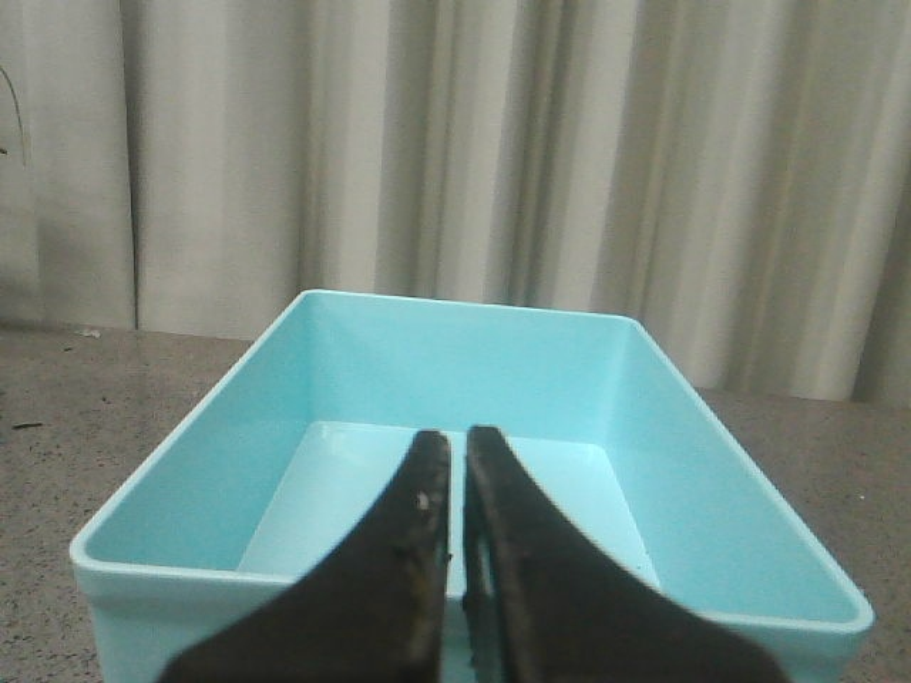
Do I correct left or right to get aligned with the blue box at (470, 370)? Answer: right
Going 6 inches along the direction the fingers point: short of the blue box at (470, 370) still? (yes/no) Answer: yes
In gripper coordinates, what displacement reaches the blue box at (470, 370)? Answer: 0.6 inches to the right, 5.7 inches down, 14.2 inches forward
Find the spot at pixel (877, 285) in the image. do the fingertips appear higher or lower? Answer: lower
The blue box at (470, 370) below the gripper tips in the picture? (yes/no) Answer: no
